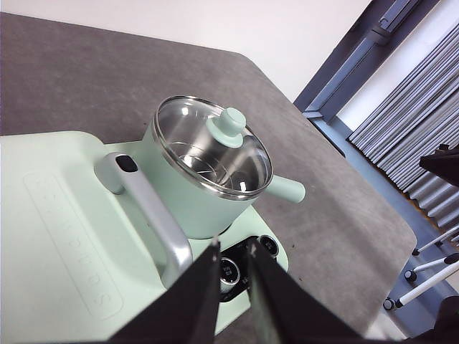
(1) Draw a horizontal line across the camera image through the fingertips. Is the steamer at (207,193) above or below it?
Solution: Above
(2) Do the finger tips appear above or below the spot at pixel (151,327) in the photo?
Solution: Above
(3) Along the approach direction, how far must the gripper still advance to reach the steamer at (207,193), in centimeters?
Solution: 19.8 cm
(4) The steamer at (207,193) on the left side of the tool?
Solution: Yes
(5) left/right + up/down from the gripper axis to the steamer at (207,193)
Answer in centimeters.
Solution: Left 2.9 cm; down 6.6 cm
